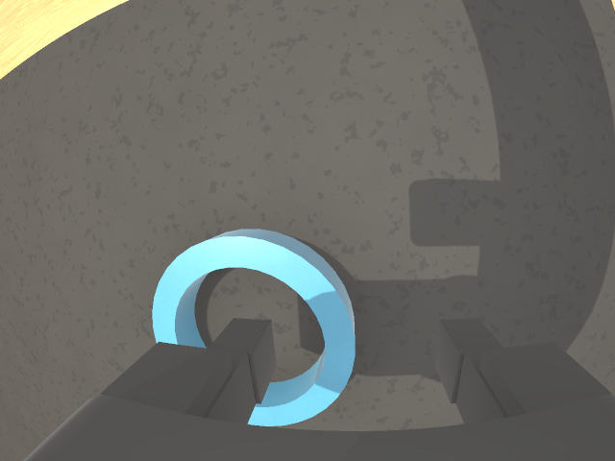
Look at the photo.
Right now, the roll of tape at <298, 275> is 1.6 inches from the gripper tips.
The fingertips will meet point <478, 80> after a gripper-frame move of 2.5 inches to the right, 4.5 inches up and 2.0 inches forward.
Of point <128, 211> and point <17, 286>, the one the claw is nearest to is point <128, 211>.
